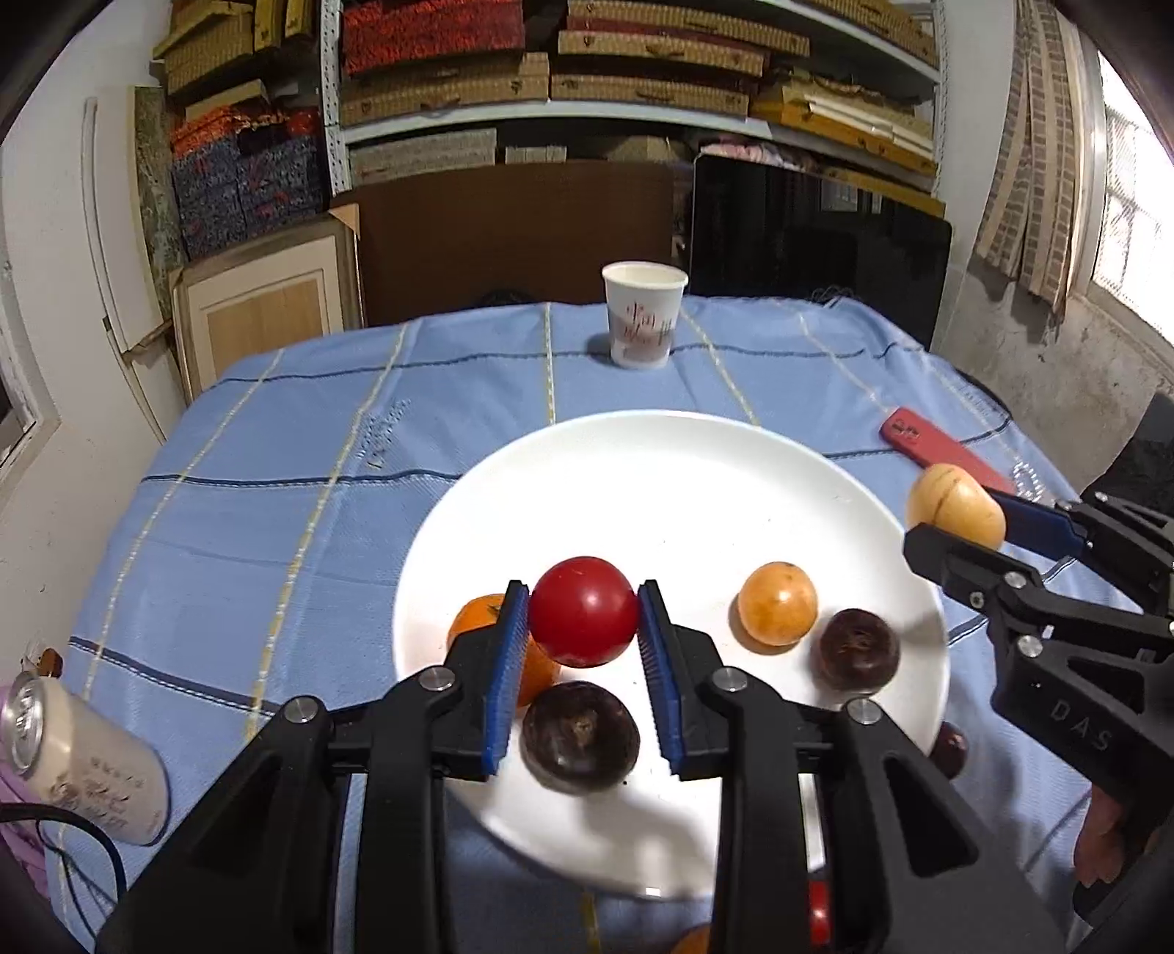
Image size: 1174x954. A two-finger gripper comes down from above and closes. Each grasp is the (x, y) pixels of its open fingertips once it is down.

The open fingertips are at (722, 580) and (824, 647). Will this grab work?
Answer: No

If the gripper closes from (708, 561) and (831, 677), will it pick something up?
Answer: No

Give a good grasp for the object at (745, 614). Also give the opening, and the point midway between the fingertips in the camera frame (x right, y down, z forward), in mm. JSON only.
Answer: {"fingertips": [[760, 561], [792, 675]], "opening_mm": 64, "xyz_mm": [91, 61, 191]}

